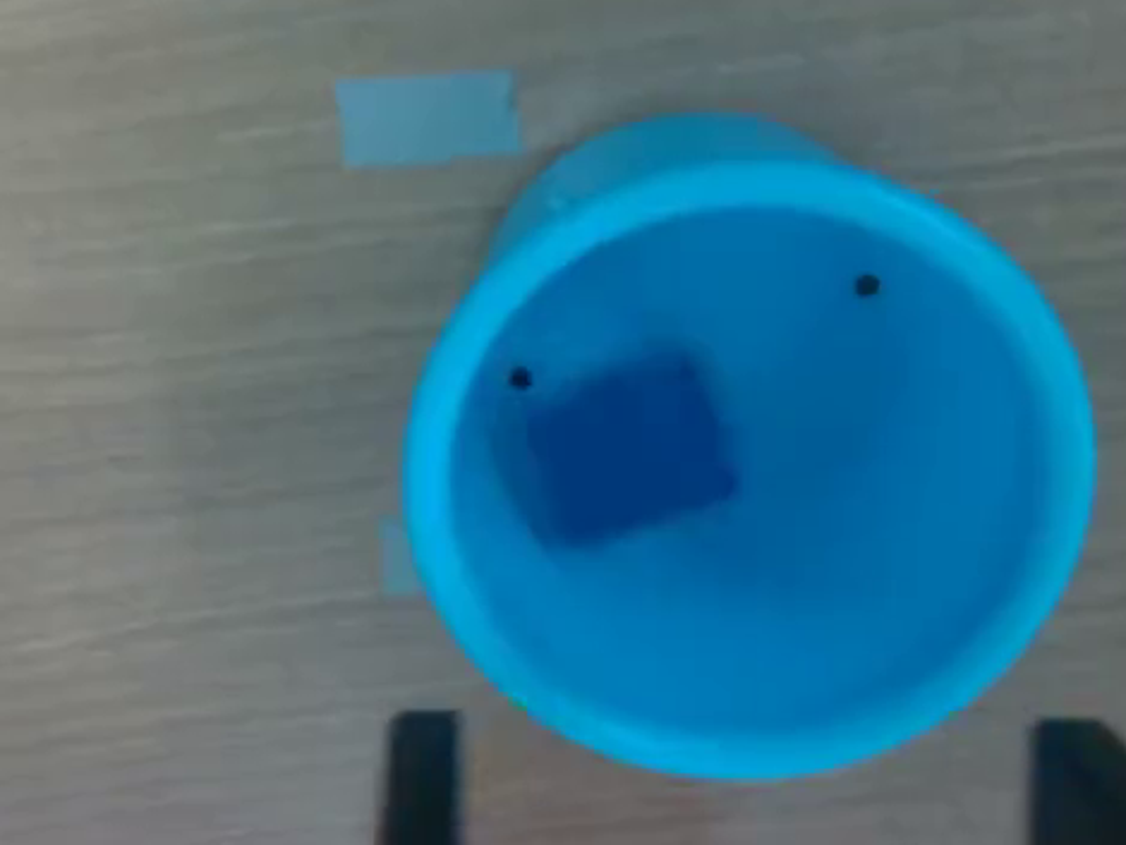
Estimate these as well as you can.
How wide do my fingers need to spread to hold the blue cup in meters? 0.099
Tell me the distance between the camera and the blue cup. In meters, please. 0.285
